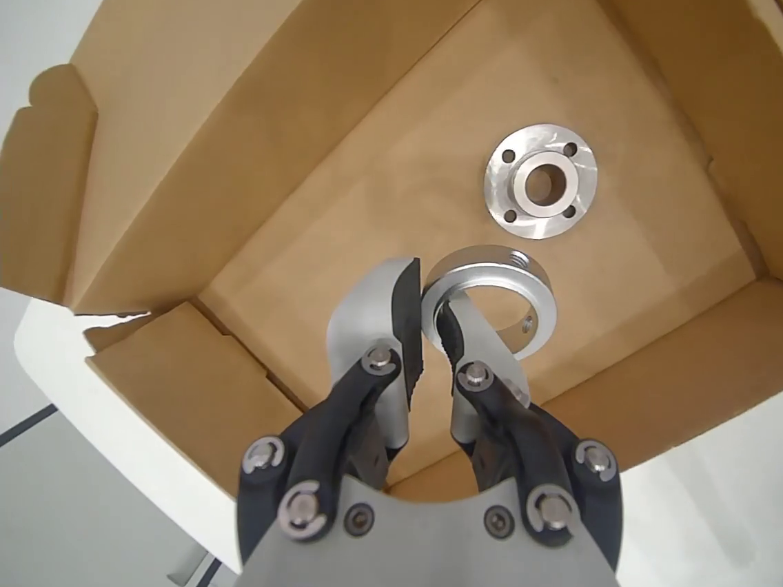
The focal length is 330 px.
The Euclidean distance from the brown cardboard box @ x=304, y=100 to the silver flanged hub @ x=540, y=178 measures 11.8 cm.
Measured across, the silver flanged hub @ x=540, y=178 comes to 5.6 cm.
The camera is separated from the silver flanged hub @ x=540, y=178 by 16.9 cm.
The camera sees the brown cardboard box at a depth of 14.3 cm.
